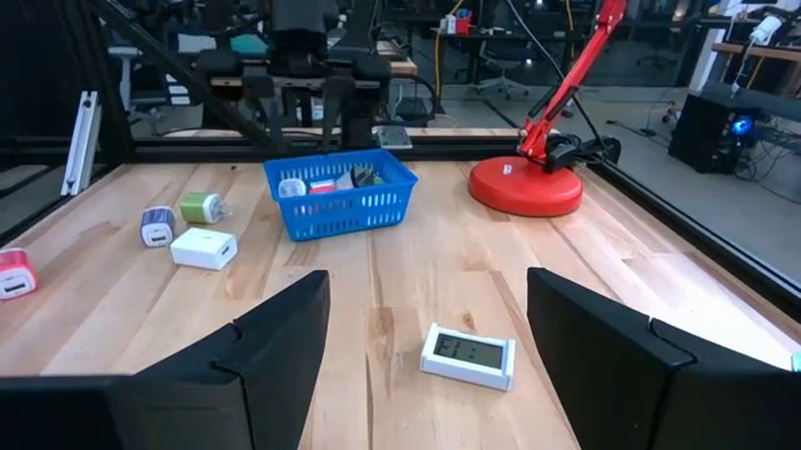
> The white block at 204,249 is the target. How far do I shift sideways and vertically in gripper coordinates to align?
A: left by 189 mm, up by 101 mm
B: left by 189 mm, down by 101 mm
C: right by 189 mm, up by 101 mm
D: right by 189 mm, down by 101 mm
B
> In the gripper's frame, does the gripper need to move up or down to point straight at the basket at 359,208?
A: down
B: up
A
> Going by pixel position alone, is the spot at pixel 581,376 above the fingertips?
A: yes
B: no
B
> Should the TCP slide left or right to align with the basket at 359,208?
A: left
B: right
A
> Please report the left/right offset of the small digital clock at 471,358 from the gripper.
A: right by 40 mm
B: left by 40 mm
A
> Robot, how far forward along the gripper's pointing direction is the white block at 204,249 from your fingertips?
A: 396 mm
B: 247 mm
B
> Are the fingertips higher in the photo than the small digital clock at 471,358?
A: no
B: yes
B
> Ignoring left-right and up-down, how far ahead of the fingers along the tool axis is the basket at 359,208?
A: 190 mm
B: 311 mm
B
